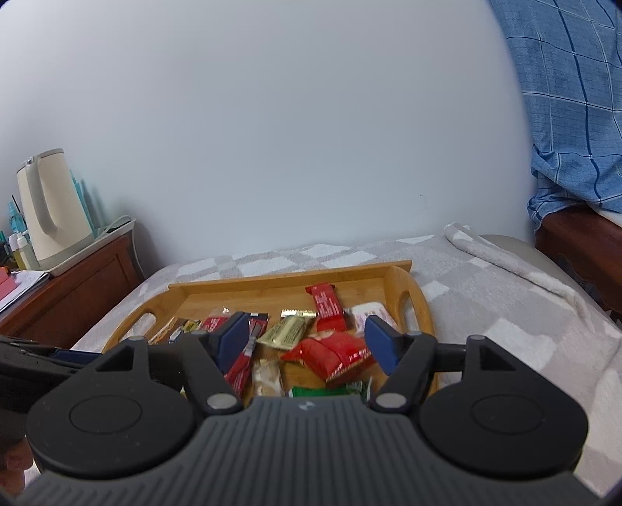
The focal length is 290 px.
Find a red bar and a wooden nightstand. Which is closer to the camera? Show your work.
Red bar: at (327, 306), depth ≈ 31.8 cm
Wooden nightstand: at (70, 288), depth ≈ 44.0 cm
Comparison: 31.8 < 44.0
Answer: red bar
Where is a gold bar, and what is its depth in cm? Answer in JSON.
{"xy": [286, 331], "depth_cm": 28.9}
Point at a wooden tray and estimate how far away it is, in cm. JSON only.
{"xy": [422, 308], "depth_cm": 25.0}
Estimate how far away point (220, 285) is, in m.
0.424
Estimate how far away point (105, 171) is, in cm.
64.7
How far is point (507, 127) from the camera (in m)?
0.450
